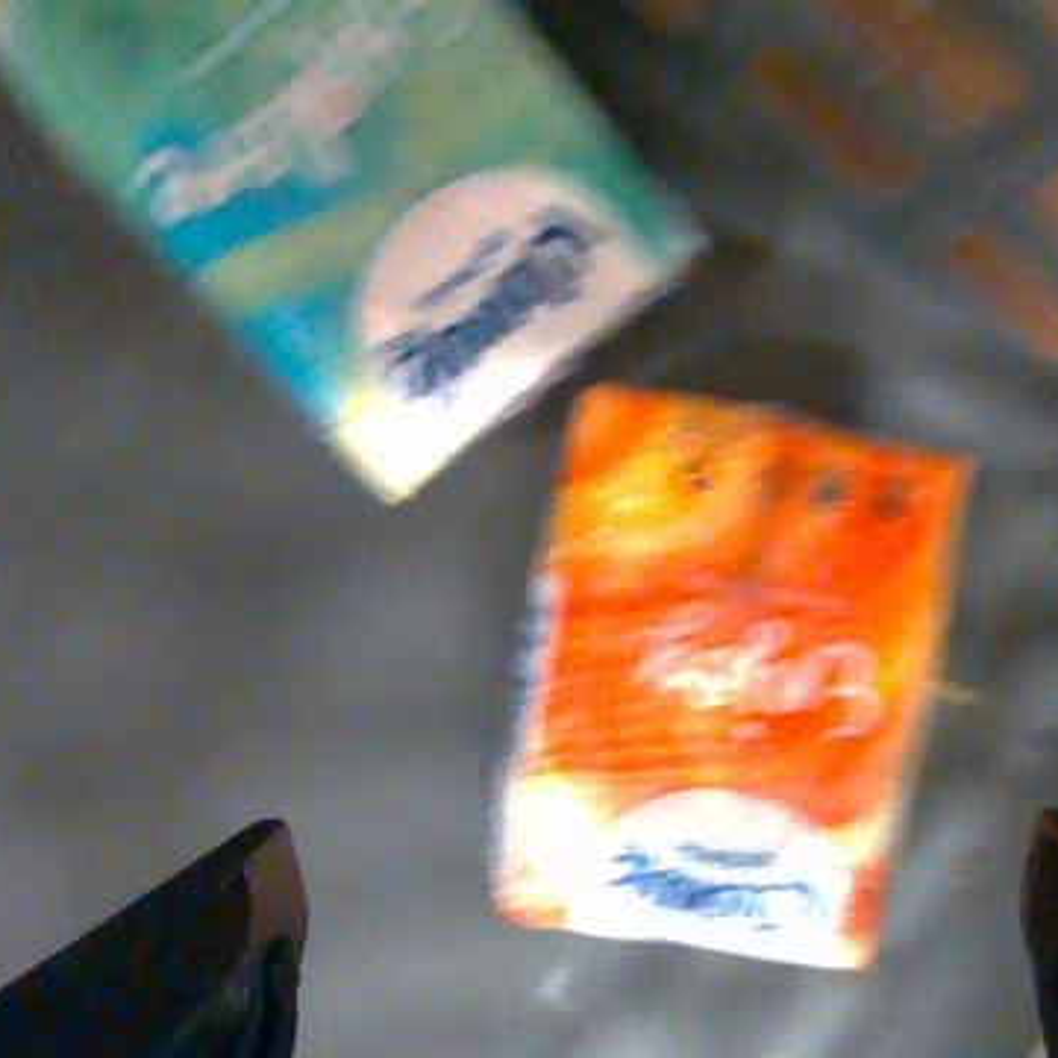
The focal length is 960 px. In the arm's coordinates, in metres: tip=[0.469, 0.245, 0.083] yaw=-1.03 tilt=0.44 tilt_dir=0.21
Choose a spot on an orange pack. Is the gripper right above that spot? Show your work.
Orange pack: pixel (727, 677)
Going straight down, the gripper lands at: (627, 773)
Error right in the picture ≈ 0.013 m
Error up in the picture ≈ 0.013 m
Picture right, in the arm's axes = (cos(yaw), sin(yaw)) = (cos(-1.03), sin(-1.03)) = (0.515, -0.857)
Picture up, in the arm's axes = (-sin(yaw), cos(yaw)) = (0.857, 0.515)
Move = error right × picture right + error up × picture up = 0.013 × (0.515, -0.857) + 0.013 × (0.857, 0.515) = (0.018, -0.004) m
New position = tip + move = (0.469, 0.245) + (0.018, -0.004) = (0.487, 0.241) m
Distance to move = √(0.018² + (-0.004)²) = 0.018 m
Lined up (within 0.02 m)? 0.018 < 0.02, so yes
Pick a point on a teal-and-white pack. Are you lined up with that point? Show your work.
Teal-and-white pack: pixel (330, 207)
Going straight down, the gripper lands at: (627, 773)
Error right in the picture ≈ -0.036 m
Error up in the picture ≈ 0.070 m
Picture right, in the arm's axes = (cos(yaw), sin(yaw)) = (cos(-1.03), sin(-1.03)) = (0.515, -0.857)
Picture up, in the arm's axes = (-sin(yaw), cos(yaw)) = (0.857, 0.515)
Move = error right × picture right + error up × picture up = -0.036 × (0.515, -0.857) + 0.070 × (0.857, 0.515) = (0.041, 0.067) m
New position = tip + move = (0.469, 0.245) + (0.041, 0.067) = (0.510, 0.312) m
Distance to move = √(0.041² + 0.067²) = 0.079 m
Lined up (within 0.02 m)? 0.079 ≥ 0.02, so no
